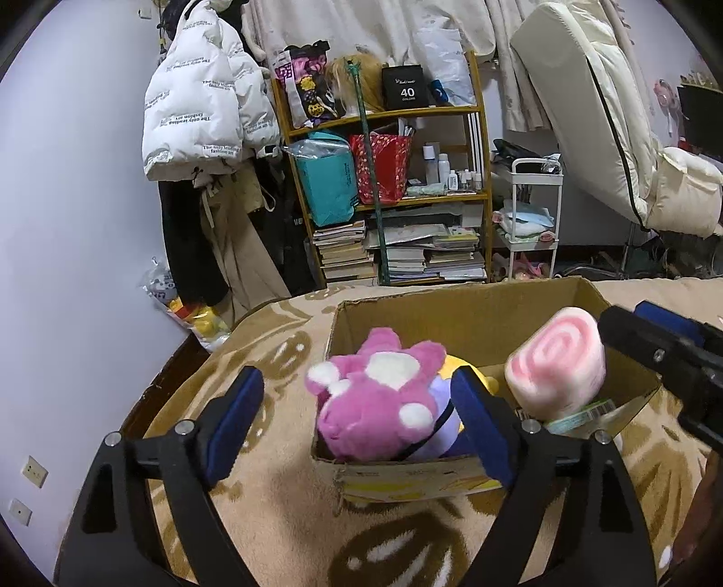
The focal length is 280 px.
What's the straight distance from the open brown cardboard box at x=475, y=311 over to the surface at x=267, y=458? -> 9.8 inches
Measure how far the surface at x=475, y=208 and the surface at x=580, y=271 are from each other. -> 24.2 inches
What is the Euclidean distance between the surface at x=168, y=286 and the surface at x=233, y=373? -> 27.2 inches
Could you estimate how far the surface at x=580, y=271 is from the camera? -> 38.3 inches
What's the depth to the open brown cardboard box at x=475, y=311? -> 9.3 inches
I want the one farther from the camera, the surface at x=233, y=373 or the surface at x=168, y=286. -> the surface at x=168, y=286
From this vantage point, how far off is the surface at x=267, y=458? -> 9.4 inches
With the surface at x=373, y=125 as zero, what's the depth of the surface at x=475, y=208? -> 5.6 inches
